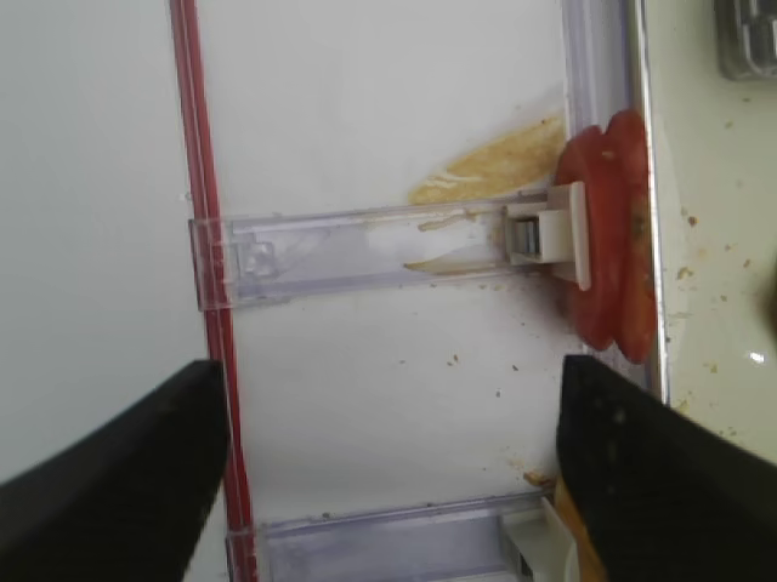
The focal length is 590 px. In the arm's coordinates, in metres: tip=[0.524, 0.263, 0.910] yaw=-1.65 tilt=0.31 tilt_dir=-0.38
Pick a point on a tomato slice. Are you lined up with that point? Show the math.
Tomato slice: pixel (589, 163)
Where the gripper would land: (359, 300)
Offset right in the picture ≈ 0.082 m
Offset up in the picture ≈ 0.056 m
Picture right, in the arm's axes = (cos(yaw), sin(yaw)) = (cos(-1.65), sin(-1.65)) = (-0.079, -0.997)
Picture up, in the arm's axes = (-sin(yaw), cos(yaw)) = (0.997, -0.079)
Move = offset right × picture right + offset up × picture up = 0.082 × (-0.079, -0.997) + 0.056 × (0.997, -0.079) = (0.049, -0.086) m
New position = tip + move = (0.524, 0.263) + (0.049, -0.086) = (0.573, 0.177) m
Length of the move = √(0.049² + (-0.086)²) = 0.099 m
Lined up (within 0.02 m)? 0.099 ≥ 0.02, so no
